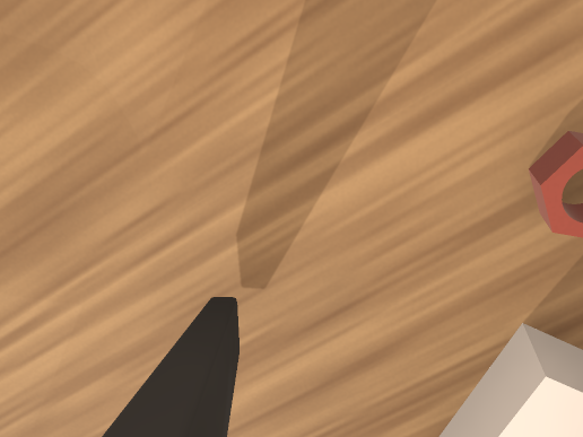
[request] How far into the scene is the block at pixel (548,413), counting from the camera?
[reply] 0.120 m
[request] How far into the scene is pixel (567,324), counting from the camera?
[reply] 0.132 m
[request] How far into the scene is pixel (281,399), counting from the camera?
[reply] 0.144 m
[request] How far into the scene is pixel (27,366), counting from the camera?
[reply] 0.145 m
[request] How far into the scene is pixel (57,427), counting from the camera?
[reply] 0.152 m
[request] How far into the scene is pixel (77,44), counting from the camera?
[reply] 0.116 m
